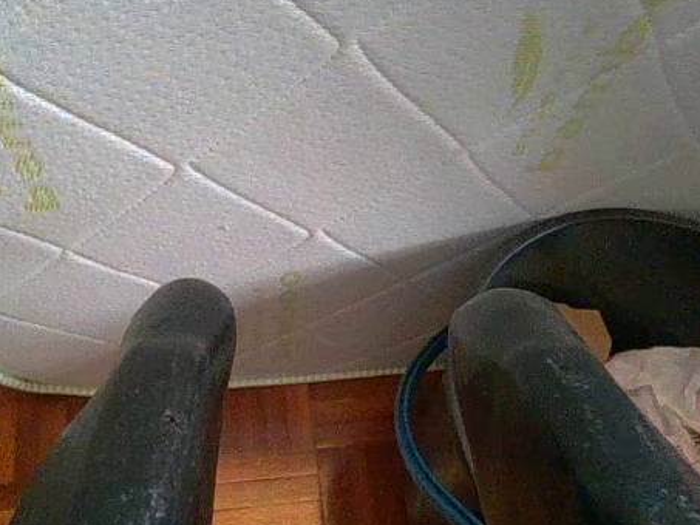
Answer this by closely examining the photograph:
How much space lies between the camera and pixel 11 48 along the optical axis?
244mm

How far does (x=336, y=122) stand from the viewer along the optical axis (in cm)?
32.1

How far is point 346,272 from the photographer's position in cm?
47.0

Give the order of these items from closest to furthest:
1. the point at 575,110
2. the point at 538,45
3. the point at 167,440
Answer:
1. the point at 167,440
2. the point at 538,45
3. the point at 575,110

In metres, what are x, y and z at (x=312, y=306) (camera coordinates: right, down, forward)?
(-0.031, 0.036, 0.513)

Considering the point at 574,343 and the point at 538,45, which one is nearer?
the point at 574,343

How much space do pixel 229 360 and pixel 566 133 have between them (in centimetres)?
32.2

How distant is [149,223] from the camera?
1.210ft

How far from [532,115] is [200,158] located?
0.177 meters

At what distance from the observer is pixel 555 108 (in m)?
0.347

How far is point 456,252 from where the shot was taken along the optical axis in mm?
472

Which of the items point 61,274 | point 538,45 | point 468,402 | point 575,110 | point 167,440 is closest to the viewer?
point 167,440

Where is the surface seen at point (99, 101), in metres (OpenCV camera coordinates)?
(-0.112, -0.072, 0.278)

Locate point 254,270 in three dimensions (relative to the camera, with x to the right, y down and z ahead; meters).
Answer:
(-0.068, 0.006, 0.443)

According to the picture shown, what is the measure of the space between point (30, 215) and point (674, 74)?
35.0 centimetres

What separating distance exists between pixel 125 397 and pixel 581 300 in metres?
0.525

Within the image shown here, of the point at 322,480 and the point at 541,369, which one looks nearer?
the point at 541,369

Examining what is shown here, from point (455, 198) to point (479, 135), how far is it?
0.198 feet

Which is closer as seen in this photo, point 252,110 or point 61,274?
point 252,110

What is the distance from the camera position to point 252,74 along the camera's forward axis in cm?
28.2

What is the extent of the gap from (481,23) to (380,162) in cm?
9.8

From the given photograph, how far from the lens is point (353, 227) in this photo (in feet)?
1.364

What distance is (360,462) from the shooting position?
0.661 m
